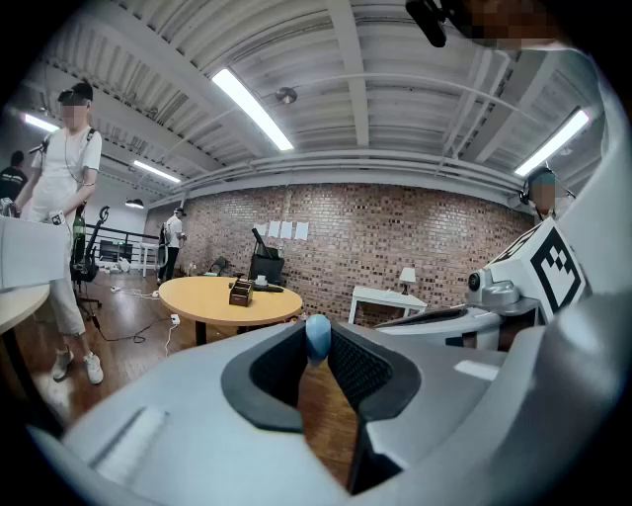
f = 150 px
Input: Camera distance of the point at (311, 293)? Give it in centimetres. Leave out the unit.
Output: 229.6
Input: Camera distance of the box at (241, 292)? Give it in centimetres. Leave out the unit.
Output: 78.5
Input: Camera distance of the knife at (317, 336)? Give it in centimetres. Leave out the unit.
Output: 9.9
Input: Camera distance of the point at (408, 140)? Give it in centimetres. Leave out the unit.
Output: 173.4
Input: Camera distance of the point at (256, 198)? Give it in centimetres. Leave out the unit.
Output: 284.5
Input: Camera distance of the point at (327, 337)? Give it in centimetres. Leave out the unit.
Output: 10.0
